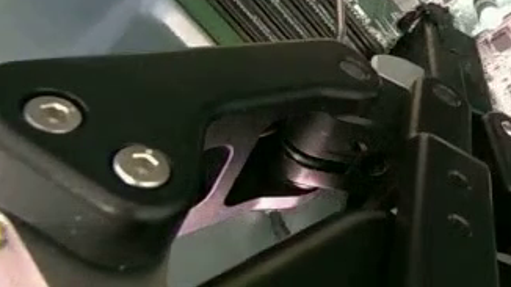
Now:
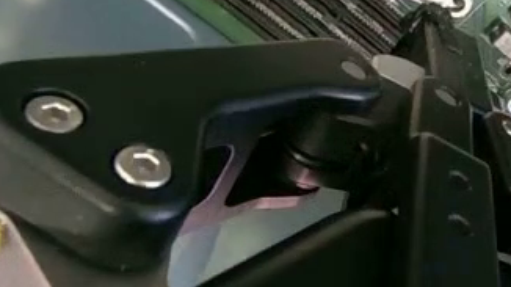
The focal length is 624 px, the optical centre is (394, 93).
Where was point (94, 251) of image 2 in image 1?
on the gripper
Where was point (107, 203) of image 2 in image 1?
on the gripper
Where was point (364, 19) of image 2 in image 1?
out of view
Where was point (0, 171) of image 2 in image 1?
on the gripper
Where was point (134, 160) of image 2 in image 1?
on the gripper
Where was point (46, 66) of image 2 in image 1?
on the gripper
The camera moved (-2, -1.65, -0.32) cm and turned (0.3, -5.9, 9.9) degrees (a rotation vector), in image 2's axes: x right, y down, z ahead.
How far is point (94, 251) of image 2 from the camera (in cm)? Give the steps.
Same point in image 1: it moves with the camera, so can't triangulate
Depth ≈ 7.2 cm
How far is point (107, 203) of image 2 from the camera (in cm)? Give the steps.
Same point in image 1: it moves with the camera, so can't triangulate
Depth ≈ 6.9 cm
